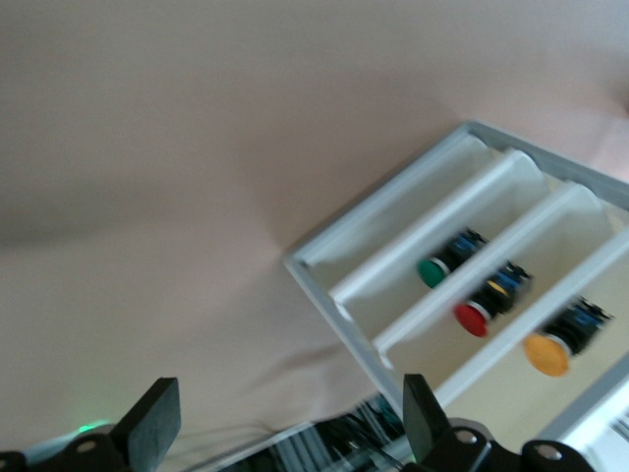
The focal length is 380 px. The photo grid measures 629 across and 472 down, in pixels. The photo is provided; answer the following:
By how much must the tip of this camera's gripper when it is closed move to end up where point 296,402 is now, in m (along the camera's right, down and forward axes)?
(-0.027, 0.222, 0.501)

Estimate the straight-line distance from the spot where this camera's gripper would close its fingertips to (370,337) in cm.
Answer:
22.4

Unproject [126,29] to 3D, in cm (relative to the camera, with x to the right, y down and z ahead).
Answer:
(-13.0, -14.3, 25.6)

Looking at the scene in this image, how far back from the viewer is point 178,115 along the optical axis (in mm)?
304

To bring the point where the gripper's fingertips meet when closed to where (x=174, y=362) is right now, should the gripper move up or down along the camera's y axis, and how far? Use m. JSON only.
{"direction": "down", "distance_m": 0.085}

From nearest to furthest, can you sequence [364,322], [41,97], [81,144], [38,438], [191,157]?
1. [41,97]
2. [81,144]
3. [191,157]
4. [364,322]
5. [38,438]

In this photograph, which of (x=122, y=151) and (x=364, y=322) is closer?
(x=122, y=151)

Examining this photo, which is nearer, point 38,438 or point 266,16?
point 266,16

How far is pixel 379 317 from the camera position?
0.405 m

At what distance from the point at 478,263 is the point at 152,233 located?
11.87 inches

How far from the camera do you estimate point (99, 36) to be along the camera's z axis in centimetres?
25.1

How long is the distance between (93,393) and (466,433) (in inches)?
17.59

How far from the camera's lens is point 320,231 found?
444 millimetres

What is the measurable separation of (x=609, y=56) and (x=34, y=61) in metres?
0.692

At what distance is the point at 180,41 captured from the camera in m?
0.275

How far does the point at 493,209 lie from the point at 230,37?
329 mm

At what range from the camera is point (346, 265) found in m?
0.438

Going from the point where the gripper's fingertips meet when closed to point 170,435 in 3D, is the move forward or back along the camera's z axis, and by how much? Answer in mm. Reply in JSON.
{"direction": "back", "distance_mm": 23}

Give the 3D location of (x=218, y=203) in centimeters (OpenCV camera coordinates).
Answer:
(-9.5, -3.6, 36.7)

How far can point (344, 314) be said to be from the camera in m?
0.374

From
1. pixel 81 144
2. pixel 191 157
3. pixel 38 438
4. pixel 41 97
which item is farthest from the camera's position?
pixel 38 438

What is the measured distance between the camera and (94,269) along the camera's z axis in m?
0.342

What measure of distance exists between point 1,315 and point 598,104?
81.9 centimetres

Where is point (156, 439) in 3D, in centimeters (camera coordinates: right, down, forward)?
(-5.5, 6.8, 12.9)

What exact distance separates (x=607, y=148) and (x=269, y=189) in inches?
26.81

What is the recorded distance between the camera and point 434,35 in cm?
38.0

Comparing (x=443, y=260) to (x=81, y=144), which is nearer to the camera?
(x=81, y=144)
